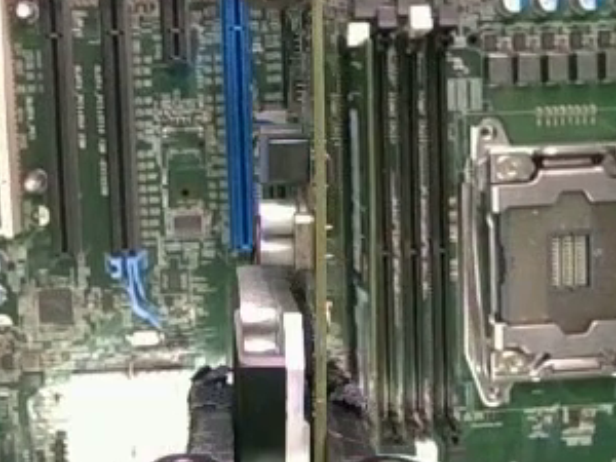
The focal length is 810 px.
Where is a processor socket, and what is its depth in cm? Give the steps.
Position in the image: (567, 222)
Edges: (564, 144), (571, 378)
Size in pixels = √((571 − 564)² + (378 − 144)²) = 234 px
True size ≈ 8.4 cm
Distance from the camera = focal length × true size ÷ size in pixels = 810 × 8.4 ÷ 234 = 29.1 cm
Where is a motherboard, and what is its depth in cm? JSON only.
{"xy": [571, 288], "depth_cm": 28.7}
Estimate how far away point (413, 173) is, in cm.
28.1
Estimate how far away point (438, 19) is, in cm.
26.4
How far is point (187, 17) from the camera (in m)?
0.275
